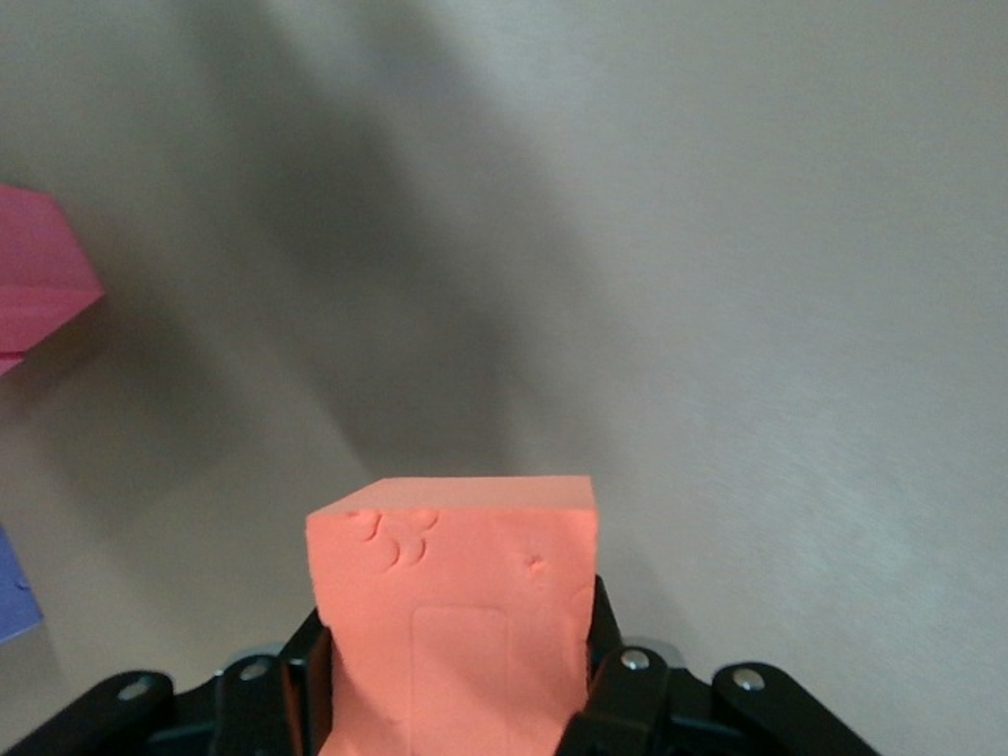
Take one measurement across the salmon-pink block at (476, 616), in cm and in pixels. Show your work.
Real size ≈ 5.8 cm
Edge pixels: (322, 616), (589, 616)
Size in the image = 589 - 322 = 267 px
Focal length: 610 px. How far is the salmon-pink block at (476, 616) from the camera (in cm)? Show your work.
Depth = focal length · real size / size in the image = 610 · 5.8 / 267 = 13.3 cm
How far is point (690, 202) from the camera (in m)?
0.26
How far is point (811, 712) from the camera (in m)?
0.10
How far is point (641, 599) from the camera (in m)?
0.27
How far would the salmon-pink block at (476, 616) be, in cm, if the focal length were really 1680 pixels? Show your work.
Depth = focal length · real size / size in the image = 1680 · 5.8 / 267 = 36.5 cm
